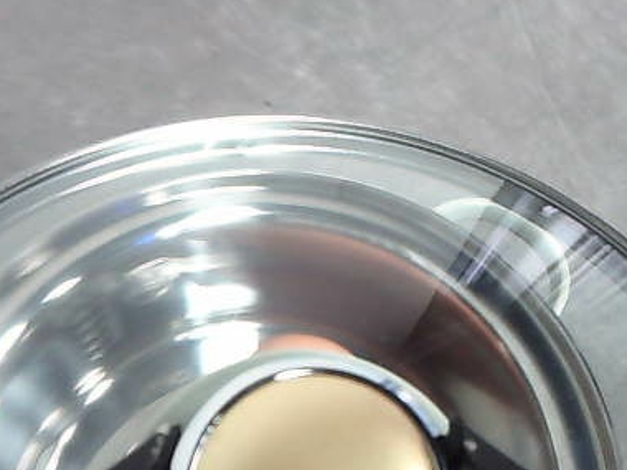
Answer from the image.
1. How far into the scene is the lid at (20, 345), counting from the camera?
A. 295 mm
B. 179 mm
B
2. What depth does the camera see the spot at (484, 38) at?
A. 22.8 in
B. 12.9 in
A
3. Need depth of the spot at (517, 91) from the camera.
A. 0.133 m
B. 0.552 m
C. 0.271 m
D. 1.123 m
B
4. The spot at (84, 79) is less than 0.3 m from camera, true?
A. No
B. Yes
A
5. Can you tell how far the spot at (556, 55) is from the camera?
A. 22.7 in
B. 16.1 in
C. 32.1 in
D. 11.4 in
A
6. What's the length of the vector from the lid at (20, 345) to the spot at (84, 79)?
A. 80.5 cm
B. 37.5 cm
B
